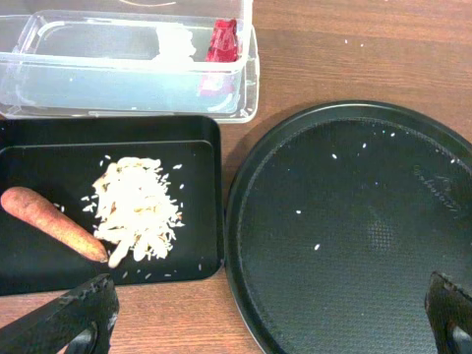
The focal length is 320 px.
the carrot located at (x=25, y=205) forward offset from fingertips along the tool axis	19.8 centimeters
